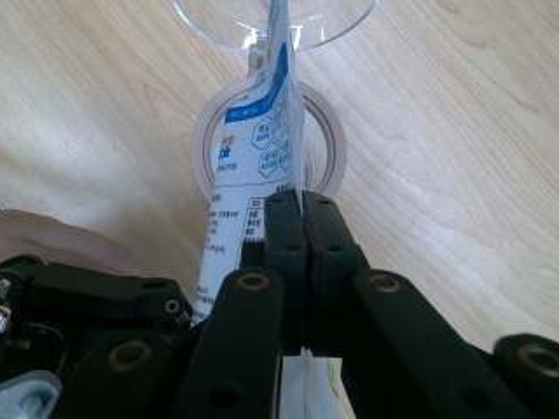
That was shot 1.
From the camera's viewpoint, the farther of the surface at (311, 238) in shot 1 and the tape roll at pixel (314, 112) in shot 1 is the tape roll at pixel (314, 112) in shot 1.
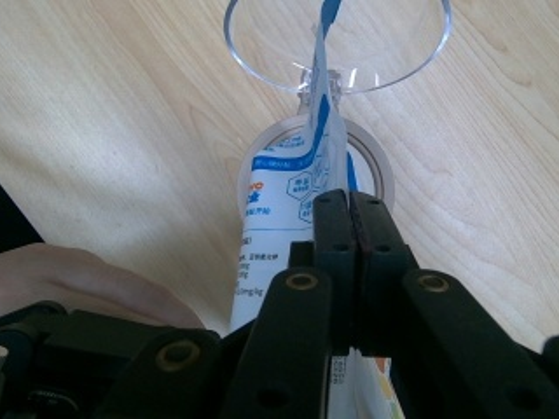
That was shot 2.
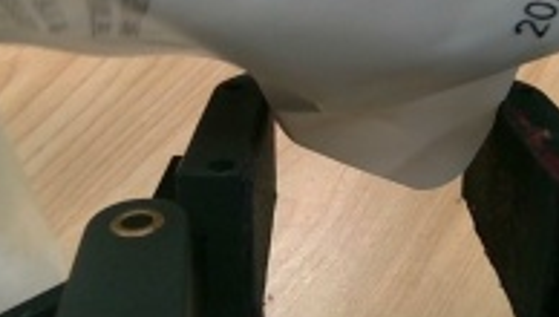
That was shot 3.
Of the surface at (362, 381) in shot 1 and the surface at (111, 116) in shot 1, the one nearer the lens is the surface at (362, 381) in shot 1.
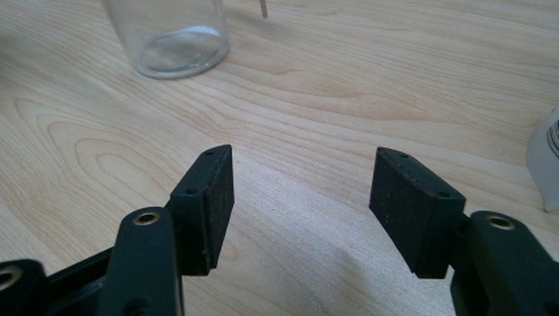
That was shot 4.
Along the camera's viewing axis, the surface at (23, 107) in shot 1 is 27 cm out.
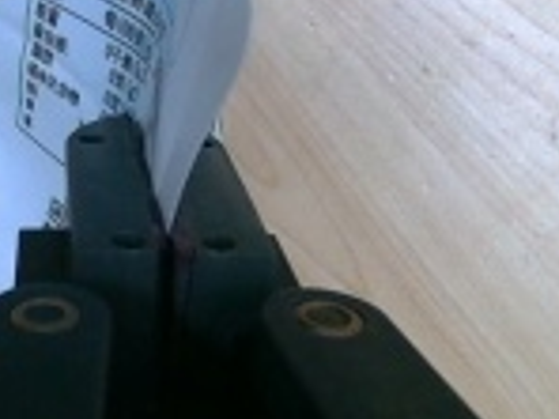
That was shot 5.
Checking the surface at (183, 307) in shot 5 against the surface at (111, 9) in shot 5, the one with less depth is the surface at (183, 307) in shot 5.
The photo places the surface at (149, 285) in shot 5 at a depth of 8 cm.
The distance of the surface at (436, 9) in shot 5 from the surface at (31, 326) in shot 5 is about 24 cm.
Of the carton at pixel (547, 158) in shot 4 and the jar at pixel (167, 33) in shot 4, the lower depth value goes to the carton.
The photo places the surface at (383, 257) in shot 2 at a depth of 8 cm.
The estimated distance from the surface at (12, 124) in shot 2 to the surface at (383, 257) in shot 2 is 30 cm.
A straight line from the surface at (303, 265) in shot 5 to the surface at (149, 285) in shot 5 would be 21 cm long.
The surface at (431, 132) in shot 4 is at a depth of 16 cm.
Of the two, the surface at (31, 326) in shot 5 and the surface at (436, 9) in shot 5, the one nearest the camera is the surface at (31, 326) in shot 5.
